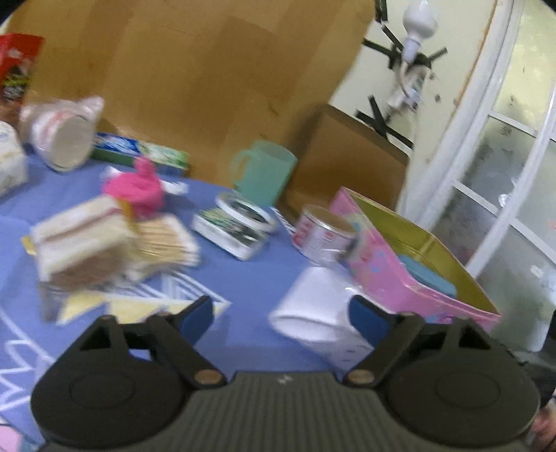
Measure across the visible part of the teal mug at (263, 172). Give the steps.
Real size ≈ 10.2 cm
Edge pixels: (234, 157), (285, 184)
Size in pixels = √((285 − 234)² + (184 − 157)²) = 58 px
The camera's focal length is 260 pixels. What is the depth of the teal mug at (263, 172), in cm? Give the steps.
Depth = focal length × real size ÷ size in pixels = 260 × 10.2 ÷ 58 = 45.7 cm
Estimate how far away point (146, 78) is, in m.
0.336
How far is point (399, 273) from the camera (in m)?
0.264
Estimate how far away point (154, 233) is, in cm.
19.8
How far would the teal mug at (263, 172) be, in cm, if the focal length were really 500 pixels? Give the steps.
Depth = focal length × real size ÷ size in pixels = 500 × 10.2 ÷ 58 = 87.9 cm
